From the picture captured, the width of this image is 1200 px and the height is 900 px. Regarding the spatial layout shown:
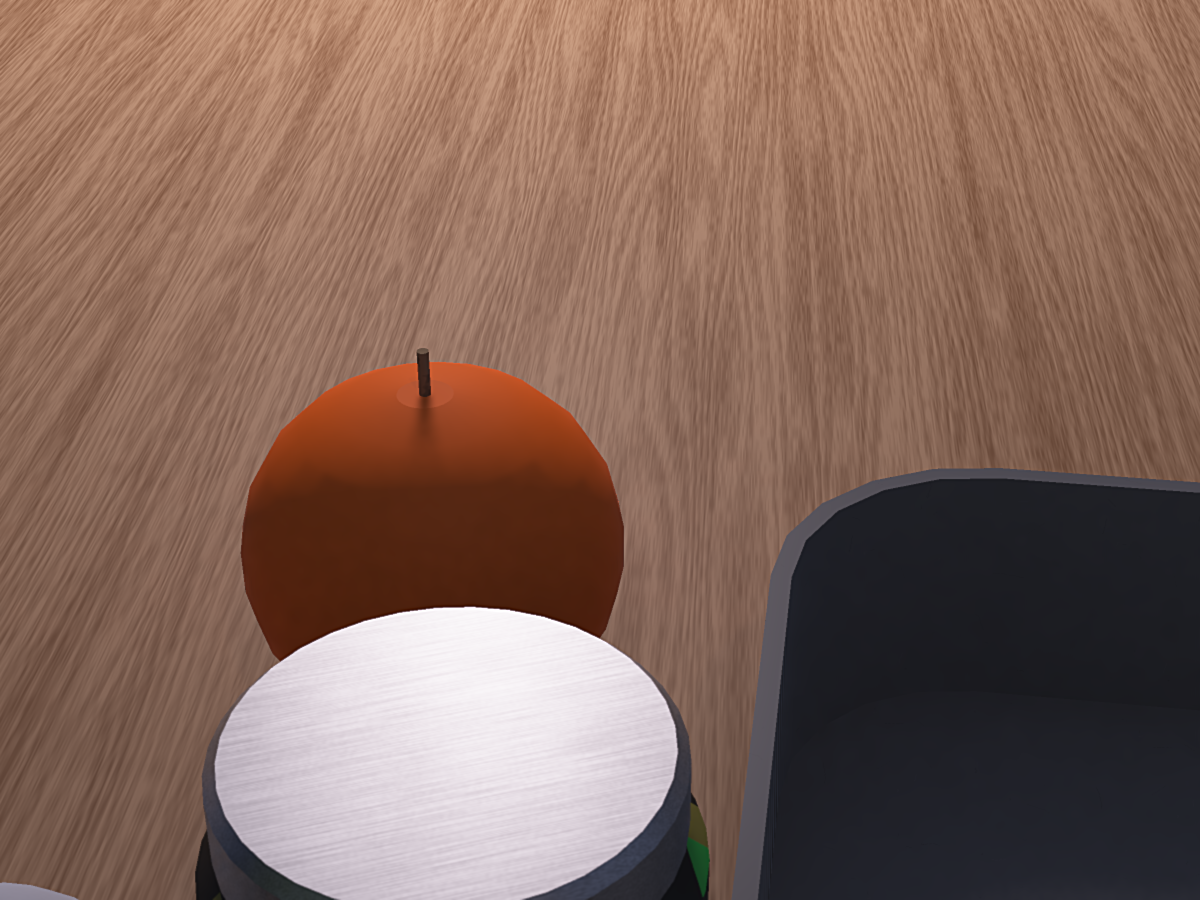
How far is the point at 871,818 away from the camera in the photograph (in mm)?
400

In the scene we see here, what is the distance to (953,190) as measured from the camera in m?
0.673

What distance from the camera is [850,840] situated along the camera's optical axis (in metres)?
0.394

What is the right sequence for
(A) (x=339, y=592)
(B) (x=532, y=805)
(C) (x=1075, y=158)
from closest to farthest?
(B) (x=532, y=805)
(A) (x=339, y=592)
(C) (x=1075, y=158)

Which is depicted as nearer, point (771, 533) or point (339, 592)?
point (339, 592)

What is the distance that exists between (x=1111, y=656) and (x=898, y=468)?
108 mm

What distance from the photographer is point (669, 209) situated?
661 mm

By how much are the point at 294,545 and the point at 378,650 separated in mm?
105

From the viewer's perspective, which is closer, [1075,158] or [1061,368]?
[1061,368]

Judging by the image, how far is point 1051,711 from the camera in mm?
429

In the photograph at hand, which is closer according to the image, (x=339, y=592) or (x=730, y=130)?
(x=339, y=592)

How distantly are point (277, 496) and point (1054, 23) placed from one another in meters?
0.529

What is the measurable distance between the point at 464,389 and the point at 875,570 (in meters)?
0.095

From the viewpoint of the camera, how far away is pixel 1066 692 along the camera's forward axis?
43.1 centimetres

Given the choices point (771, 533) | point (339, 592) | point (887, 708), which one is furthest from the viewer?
point (771, 533)

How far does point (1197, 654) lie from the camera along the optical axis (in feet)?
1.381

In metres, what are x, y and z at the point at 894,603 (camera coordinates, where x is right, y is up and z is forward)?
(0.064, -0.033, 0.419)

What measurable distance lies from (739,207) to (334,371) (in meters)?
0.169

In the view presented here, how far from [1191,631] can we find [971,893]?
82mm

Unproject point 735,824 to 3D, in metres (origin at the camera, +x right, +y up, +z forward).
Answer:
(0.028, -0.078, 0.403)

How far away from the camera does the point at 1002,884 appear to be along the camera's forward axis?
383 millimetres

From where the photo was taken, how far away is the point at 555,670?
0.285 meters

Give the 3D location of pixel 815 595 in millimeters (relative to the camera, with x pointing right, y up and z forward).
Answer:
(44, -30, 399)
